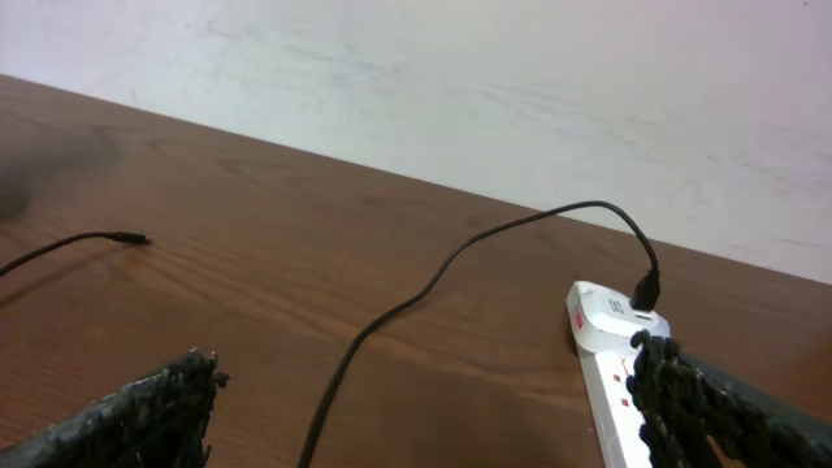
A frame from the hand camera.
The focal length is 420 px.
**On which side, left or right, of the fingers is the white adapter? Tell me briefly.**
My answer: right.

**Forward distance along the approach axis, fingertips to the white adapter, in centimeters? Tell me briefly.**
The white adapter: 19.8 cm.

